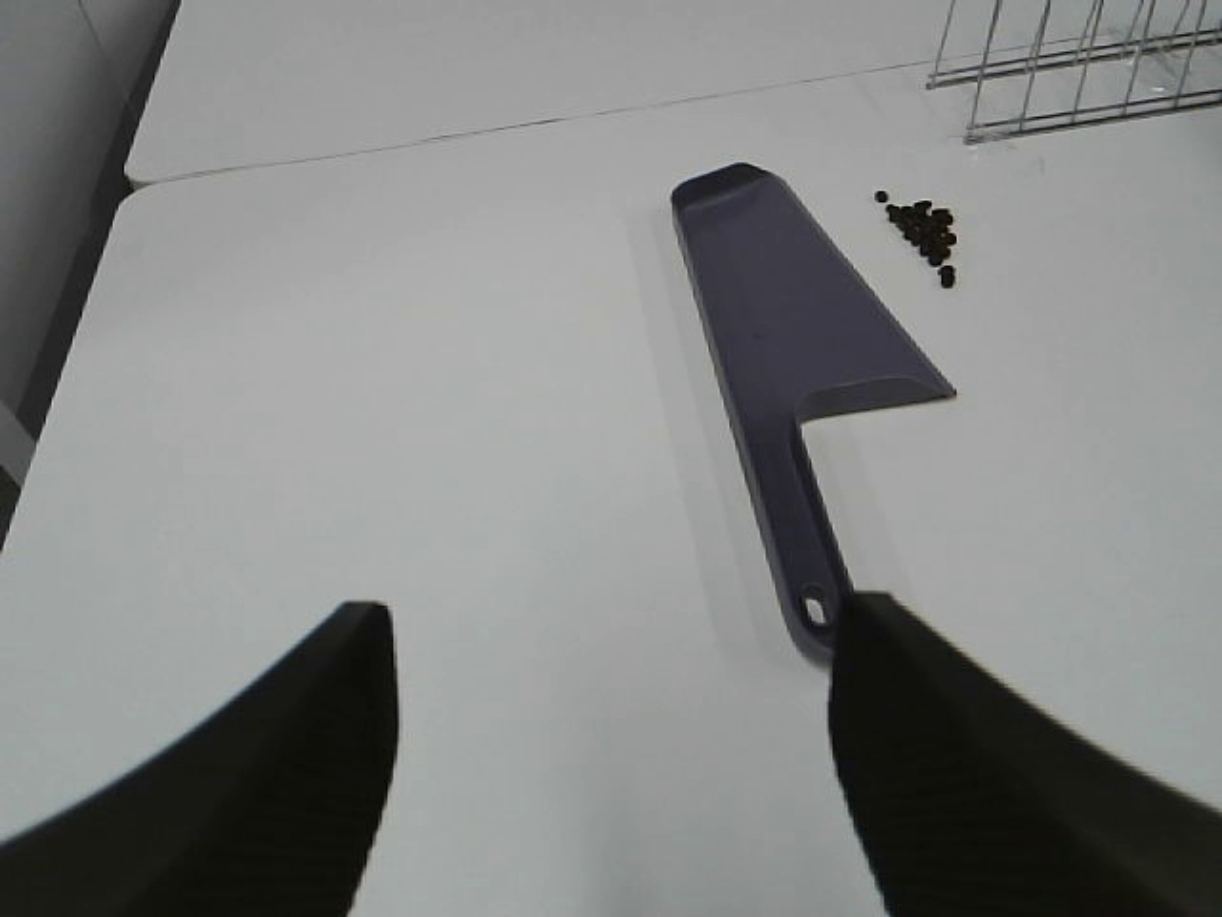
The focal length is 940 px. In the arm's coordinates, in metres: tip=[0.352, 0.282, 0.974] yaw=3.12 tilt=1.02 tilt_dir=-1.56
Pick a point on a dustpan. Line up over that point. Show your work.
Dustpan: at (793, 344)
Going straight down, the gripper lands: below the image
Error right in the image ≈ 0.087 m
Error up in the image ≈ 0.276 m
Image right, in the arm's axes = (cos(yaw), sin(yaw)) = (cos(3.12), sin(3.12)) = (-1.000, 0.022)
Image up, in the arm's axes = (-sin(yaw), cos(yaw)) = (-0.022, -1.000)
Move = error right * image right + error up * image up = 0.087 * (-1.000, 0.022) + 0.276 * (-0.022, -1.000) = (-0.093, -0.274) m
Target = tip + move = (0.352, 0.282) + (-0.093, -0.274) = (0.259, 0.008) m
Distance to move = sqrt((-0.093)^2 + (-0.274)^2) = 0.289 m
Lined up before moving (within 0.02 m)? 0.289 >= 0.02, so no
